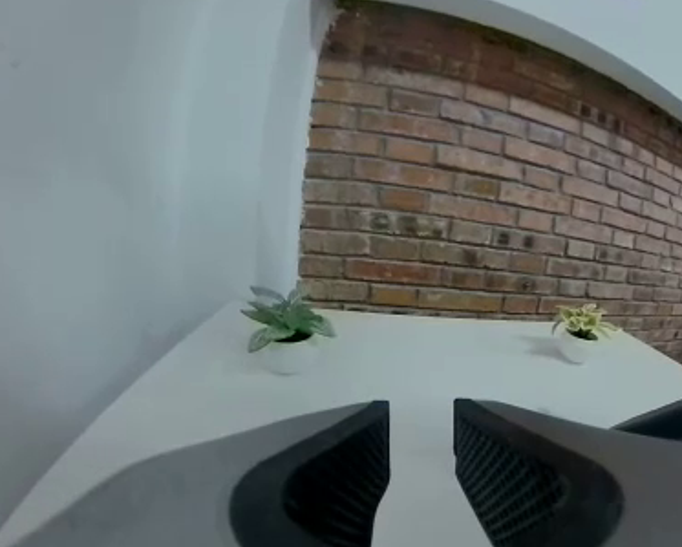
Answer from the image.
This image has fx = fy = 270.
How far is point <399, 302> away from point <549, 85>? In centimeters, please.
71.3
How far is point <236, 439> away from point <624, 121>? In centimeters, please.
107.2
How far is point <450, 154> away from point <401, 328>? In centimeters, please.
43.0
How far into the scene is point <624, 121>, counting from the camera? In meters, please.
0.479
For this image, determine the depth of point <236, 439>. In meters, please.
0.073
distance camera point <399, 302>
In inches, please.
26.4
